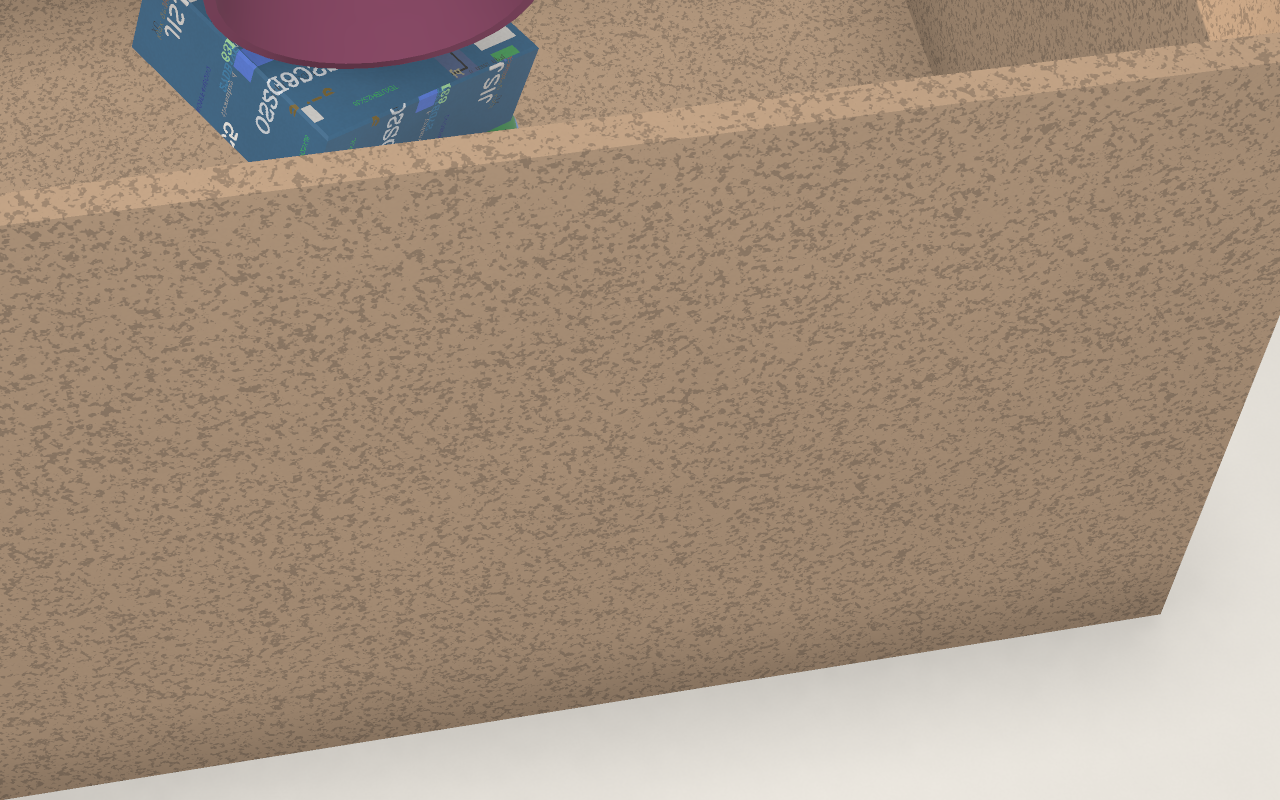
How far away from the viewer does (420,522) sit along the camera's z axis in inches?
20.72

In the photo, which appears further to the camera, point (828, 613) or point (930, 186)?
point (828, 613)

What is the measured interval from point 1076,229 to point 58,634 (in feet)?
0.831

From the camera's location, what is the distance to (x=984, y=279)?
1.618ft

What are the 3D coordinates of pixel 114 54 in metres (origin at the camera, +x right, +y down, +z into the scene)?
(-0.174, -0.114, 0.750)

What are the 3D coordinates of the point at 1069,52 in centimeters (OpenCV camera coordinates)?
(11.7, -9.5, 61.9)

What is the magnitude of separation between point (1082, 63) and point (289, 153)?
0.241 meters

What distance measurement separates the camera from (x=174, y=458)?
489 mm

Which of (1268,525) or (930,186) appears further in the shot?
(1268,525)

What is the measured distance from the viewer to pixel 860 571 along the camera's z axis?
0.583 metres

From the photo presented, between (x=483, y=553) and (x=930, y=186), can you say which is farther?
(x=483, y=553)

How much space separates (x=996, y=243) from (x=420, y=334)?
0.124 metres

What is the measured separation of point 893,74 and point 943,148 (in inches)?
11.96

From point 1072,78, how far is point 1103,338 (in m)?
0.088

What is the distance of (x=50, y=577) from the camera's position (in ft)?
1.691

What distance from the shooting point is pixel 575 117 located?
73.8cm

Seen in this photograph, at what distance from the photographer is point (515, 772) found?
60.0cm

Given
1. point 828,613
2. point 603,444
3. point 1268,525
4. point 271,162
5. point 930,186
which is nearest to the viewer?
point 271,162

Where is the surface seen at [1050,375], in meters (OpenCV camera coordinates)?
(0.096, -0.006, 0.528)

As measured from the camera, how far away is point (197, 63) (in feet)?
2.035

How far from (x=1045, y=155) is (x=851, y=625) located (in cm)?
18.1

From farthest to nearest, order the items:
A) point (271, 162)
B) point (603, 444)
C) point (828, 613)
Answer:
point (828, 613) → point (603, 444) → point (271, 162)

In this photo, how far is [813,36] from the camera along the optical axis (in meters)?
0.763
